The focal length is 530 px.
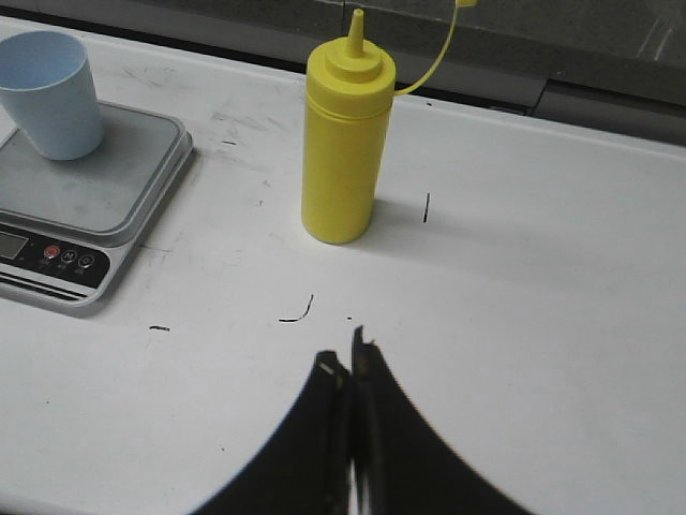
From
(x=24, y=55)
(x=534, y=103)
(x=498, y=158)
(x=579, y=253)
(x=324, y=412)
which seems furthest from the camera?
(x=534, y=103)

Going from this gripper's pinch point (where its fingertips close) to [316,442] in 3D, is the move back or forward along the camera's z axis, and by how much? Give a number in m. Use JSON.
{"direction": "back", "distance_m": 0.040}

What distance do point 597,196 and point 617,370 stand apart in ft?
0.633

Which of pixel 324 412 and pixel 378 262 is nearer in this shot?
pixel 324 412

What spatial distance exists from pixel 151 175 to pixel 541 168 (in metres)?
0.390

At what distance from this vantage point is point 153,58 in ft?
2.009

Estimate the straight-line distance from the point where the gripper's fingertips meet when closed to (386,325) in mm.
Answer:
321

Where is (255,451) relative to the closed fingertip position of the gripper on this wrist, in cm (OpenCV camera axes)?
(-6.1, 11.0, 25.0)

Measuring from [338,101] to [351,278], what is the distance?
0.165 m

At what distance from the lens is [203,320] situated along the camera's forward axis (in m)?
0.421

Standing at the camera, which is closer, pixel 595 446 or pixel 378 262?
pixel 595 446

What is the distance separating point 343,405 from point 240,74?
1.895ft

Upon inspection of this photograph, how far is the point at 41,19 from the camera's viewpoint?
2.089ft

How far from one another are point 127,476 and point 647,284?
0.454 metres

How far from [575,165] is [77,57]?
48.7 centimetres

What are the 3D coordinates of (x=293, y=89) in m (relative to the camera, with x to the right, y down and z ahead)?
(-0.053, -0.177, 0.603)

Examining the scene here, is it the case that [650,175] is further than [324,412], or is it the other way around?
[650,175]

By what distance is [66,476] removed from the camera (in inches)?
13.61

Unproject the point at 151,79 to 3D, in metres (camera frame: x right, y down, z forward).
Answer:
(-0.208, -0.183, 0.589)

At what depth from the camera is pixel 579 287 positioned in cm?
47.4

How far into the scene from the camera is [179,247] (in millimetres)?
459

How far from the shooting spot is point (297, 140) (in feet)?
1.820

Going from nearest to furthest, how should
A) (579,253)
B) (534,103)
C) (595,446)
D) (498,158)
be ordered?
1. (595,446)
2. (579,253)
3. (498,158)
4. (534,103)

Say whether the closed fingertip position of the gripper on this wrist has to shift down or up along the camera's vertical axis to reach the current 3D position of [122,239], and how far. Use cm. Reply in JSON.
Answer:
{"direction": "up", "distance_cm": 3.6}

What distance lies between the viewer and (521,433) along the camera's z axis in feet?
1.280

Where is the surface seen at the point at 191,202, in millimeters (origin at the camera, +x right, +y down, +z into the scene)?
(-137, -40, 490)

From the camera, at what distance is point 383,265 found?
0.470m
